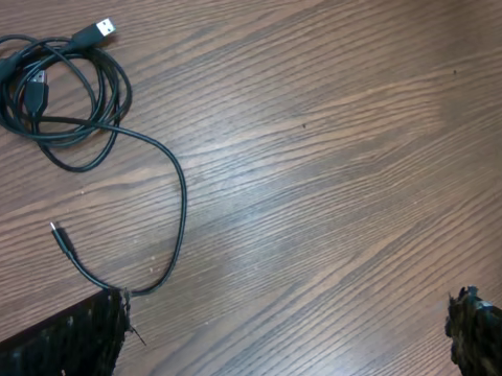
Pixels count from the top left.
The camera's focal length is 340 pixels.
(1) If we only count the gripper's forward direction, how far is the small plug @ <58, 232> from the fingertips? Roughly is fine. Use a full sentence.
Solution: The remaining forward travel before the fingers are even with the small plug @ <58, 232> is 18 cm.
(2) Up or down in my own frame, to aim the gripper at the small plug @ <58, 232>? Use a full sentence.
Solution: For pointing at the small plug @ <58, 232>, the required vertical shift in the gripper's frame is down.
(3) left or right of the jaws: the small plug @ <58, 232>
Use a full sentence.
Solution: For alignment with the small plug @ <58, 232>, the direction of travel is left.
